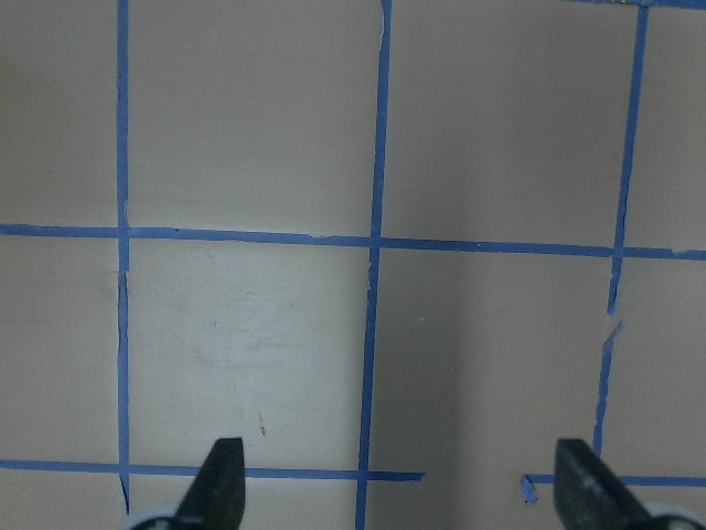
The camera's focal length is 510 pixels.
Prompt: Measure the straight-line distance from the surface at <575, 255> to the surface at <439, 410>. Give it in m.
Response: 0.205m.

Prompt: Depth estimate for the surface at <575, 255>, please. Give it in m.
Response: 0.505m.

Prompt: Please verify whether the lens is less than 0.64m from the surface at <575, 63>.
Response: Yes.

